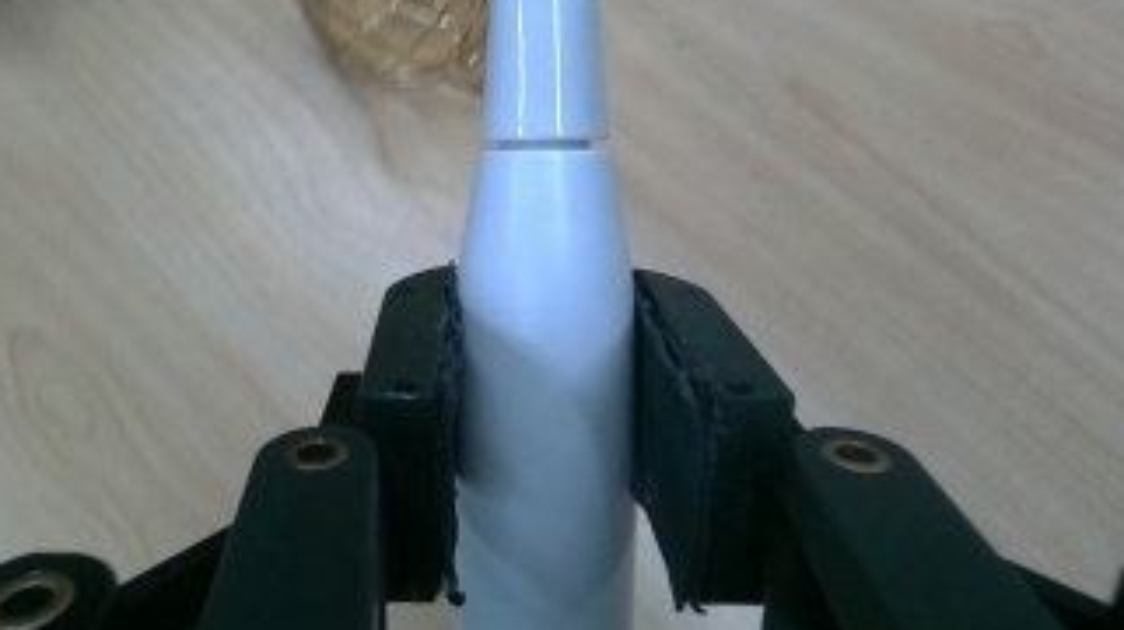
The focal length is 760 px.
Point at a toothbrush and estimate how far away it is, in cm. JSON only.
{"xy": [544, 257], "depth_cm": 8.8}
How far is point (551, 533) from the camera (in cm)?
9.2
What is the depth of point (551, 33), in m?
0.087
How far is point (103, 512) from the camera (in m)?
0.213
